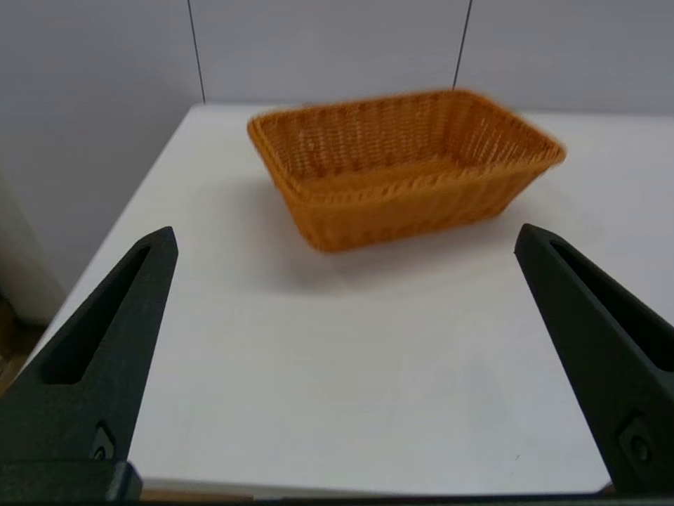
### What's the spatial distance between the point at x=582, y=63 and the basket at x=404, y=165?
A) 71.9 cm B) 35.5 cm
B) 35.5 cm

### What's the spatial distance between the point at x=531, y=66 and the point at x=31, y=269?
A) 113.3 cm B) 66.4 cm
A) 113.3 cm

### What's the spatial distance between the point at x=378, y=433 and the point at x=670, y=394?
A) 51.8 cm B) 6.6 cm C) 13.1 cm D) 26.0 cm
D) 26.0 cm

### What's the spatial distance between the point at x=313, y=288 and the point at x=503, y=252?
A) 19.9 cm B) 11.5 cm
A) 19.9 cm

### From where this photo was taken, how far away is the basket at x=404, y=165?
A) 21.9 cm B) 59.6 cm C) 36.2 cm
B) 59.6 cm

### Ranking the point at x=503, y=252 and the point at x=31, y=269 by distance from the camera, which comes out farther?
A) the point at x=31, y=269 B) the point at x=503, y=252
A) the point at x=31, y=269

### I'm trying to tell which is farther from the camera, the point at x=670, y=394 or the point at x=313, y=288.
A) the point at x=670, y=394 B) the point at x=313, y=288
B) the point at x=313, y=288

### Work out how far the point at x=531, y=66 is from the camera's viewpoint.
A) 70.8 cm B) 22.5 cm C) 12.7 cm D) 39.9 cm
A) 70.8 cm

